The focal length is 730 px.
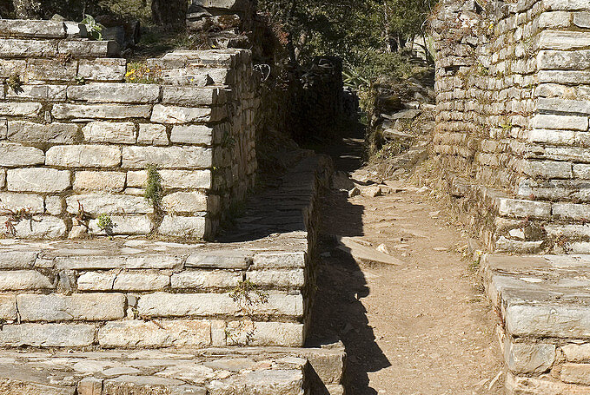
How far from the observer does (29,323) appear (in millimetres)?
4994

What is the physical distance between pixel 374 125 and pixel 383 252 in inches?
261

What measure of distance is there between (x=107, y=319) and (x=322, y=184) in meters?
6.51

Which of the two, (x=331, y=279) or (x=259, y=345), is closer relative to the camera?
(x=259, y=345)

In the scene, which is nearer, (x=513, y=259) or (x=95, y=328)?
(x=95, y=328)

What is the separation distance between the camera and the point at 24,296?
499 cm

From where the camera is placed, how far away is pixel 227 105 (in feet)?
20.5

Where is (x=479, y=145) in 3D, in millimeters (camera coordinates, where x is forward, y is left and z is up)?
(9102, -2333, 659)

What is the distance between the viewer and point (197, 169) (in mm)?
5378

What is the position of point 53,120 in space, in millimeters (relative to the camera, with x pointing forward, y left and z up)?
(5499, 1748, 566)

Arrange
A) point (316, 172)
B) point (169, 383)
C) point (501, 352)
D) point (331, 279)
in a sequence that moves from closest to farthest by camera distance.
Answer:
point (169, 383) < point (501, 352) < point (331, 279) < point (316, 172)

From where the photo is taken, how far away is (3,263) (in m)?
5.00

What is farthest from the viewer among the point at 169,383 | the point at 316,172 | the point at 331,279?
the point at 316,172

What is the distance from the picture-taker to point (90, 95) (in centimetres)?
545

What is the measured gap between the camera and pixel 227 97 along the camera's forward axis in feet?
20.1

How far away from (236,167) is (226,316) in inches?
95.4

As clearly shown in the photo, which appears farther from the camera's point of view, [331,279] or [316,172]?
[316,172]

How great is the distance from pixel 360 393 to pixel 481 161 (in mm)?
4283

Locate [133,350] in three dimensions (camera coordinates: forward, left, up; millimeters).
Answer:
(4964, 1052, -1001)

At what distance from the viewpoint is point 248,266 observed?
16.2ft

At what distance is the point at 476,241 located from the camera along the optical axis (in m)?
7.63

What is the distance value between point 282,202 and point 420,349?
2.40m

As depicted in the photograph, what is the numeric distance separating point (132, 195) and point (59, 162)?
58 centimetres
